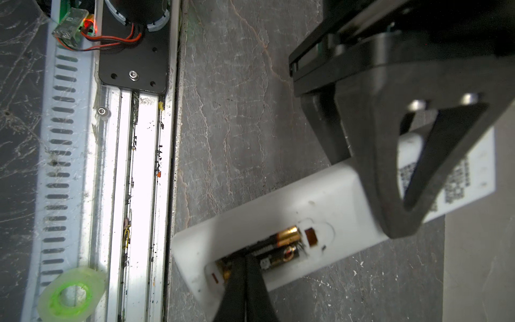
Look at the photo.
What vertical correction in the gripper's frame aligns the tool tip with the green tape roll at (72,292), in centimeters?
It's 12.0 centimeters down in the gripper's frame.
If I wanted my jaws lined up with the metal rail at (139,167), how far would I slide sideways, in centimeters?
13.0 centimeters left, roughly.
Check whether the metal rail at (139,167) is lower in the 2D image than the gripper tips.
No.
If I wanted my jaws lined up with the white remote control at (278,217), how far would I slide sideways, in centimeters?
1.7 centimeters right, roughly.
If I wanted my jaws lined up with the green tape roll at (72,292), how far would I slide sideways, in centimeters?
18.7 centimeters left, roughly.
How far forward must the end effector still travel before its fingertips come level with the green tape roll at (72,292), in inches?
2.2 inches.
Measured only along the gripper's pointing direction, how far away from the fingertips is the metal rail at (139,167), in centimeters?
Approx. 13.9 centimeters.
